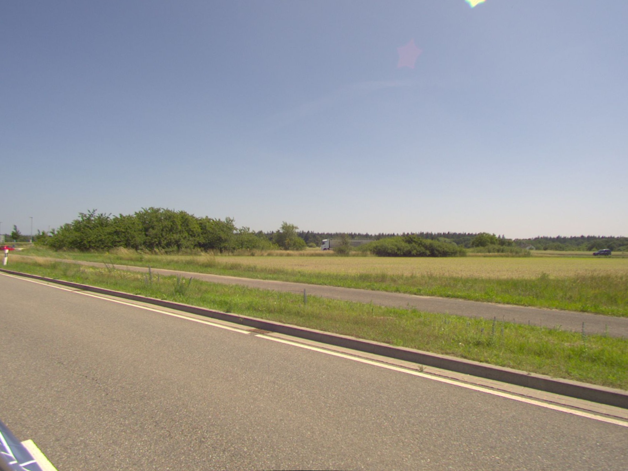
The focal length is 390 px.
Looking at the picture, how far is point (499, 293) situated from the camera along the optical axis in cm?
1148

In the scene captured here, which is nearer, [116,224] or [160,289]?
[160,289]

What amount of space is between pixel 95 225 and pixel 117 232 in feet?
12.2

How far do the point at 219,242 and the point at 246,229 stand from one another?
8.06 m

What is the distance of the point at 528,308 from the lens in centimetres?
949

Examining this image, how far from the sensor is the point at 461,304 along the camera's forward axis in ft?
33.3

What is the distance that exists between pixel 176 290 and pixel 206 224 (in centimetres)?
6565

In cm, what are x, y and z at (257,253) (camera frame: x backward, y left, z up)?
(-7223, 1046, -319)

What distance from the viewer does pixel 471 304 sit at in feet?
33.6

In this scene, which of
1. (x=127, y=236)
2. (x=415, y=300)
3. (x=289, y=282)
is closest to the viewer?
(x=415, y=300)

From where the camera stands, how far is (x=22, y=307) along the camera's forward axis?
347 inches

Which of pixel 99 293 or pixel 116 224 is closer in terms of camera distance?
pixel 99 293

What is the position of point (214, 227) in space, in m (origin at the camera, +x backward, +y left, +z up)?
(-71.75, 18.40, 1.36)

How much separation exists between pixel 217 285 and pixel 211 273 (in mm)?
6003

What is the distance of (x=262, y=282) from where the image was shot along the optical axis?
15.8m

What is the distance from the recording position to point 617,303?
33.4 ft

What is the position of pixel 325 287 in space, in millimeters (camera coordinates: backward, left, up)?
(-13738, -385, -1785)

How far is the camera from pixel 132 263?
27731mm

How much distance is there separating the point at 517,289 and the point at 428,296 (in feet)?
9.41

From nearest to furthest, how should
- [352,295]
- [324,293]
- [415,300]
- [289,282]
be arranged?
[415,300] → [352,295] → [324,293] → [289,282]

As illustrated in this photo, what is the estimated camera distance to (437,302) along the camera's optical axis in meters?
10.4

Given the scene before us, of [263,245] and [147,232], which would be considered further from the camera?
[263,245]

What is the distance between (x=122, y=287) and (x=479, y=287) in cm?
1170
